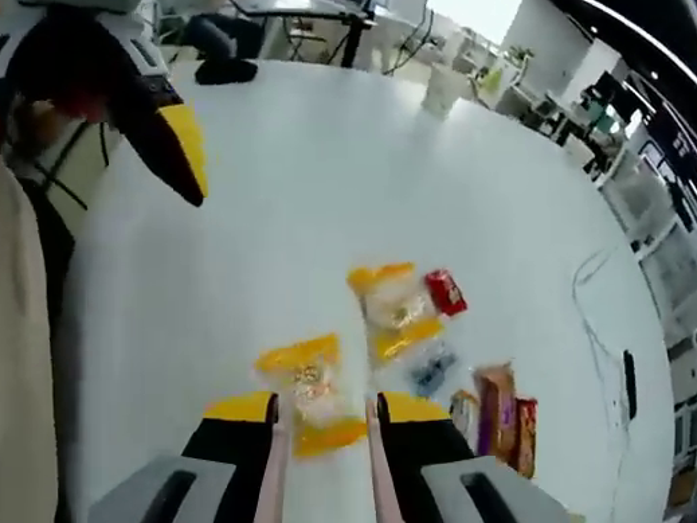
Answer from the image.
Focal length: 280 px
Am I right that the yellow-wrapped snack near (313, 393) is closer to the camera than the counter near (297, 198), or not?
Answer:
Yep
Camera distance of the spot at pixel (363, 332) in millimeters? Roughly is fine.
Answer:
198 mm
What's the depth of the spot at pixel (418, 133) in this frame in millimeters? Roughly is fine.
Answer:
382 mm
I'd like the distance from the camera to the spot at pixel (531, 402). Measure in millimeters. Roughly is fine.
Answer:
191 mm
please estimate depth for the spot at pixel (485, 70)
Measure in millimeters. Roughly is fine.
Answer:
3027 mm
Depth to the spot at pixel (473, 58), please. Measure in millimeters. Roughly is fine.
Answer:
3162 mm
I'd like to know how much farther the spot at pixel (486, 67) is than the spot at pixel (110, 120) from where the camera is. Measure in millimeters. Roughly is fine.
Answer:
2906 mm
